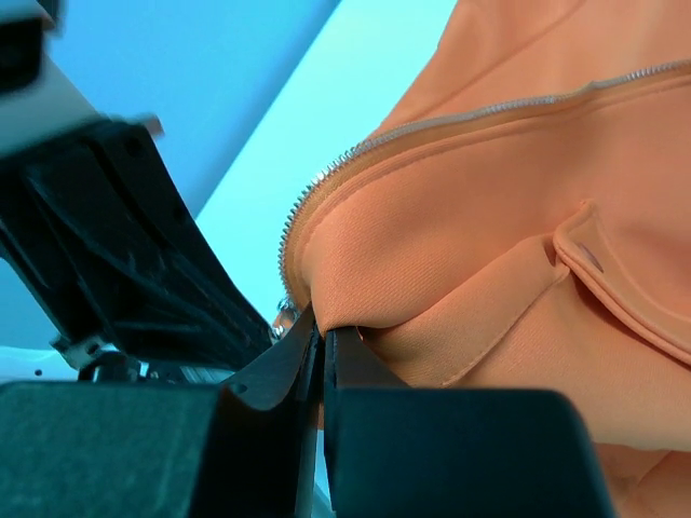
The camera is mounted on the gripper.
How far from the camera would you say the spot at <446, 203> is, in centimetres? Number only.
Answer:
14.6
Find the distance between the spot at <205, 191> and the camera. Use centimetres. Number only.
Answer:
80.9
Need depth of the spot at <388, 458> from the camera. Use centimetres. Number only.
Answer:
3.0
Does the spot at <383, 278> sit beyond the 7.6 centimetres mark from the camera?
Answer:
yes
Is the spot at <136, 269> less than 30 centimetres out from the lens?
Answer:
yes
